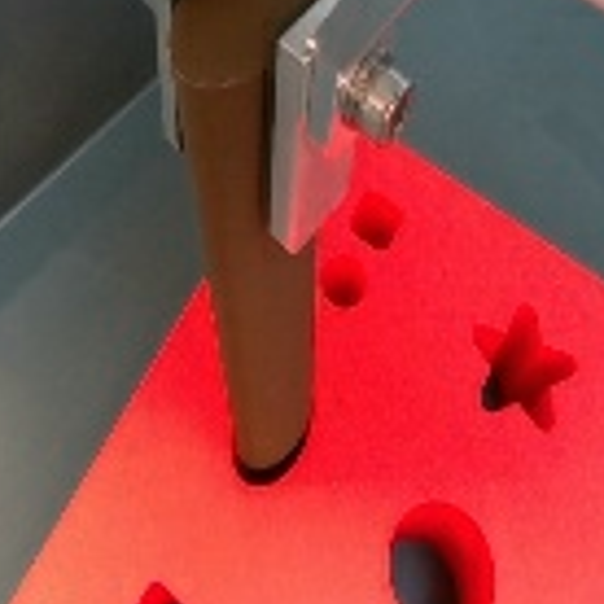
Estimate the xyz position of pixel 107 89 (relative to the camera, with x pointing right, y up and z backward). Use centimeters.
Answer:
(-10.1, 8.3, -34.5)

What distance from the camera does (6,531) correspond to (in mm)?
280

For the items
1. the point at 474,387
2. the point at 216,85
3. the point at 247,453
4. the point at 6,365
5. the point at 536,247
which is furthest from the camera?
the point at 6,365

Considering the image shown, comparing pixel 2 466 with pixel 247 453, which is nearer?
pixel 247 453

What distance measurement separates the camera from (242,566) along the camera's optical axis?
0.768 feet

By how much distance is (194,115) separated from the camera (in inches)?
4.82

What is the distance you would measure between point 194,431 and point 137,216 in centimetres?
11.7

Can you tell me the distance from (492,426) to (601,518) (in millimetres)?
41

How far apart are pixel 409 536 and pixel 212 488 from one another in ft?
0.281

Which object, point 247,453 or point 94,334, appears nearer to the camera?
point 247,453

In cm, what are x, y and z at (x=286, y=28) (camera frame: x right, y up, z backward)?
(-0.3, 3.6, -12.0)

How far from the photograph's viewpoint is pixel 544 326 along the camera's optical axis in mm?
269

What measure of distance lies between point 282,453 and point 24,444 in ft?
0.429

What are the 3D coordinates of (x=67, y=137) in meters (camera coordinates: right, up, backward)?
(-0.121, 0.064, -0.340)

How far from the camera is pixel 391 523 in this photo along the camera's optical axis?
24.2 cm

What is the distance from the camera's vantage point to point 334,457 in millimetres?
248

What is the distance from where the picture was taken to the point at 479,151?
354mm

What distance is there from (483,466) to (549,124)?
168 mm

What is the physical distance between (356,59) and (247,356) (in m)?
0.086

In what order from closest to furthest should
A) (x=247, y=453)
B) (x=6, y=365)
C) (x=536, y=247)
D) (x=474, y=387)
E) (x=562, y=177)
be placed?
(x=247, y=453) < (x=474, y=387) < (x=536, y=247) < (x=6, y=365) < (x=562, y=177)

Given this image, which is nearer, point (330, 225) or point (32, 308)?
point (330, 225)

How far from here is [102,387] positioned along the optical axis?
11.96 inches

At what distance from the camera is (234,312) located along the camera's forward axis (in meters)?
0.169
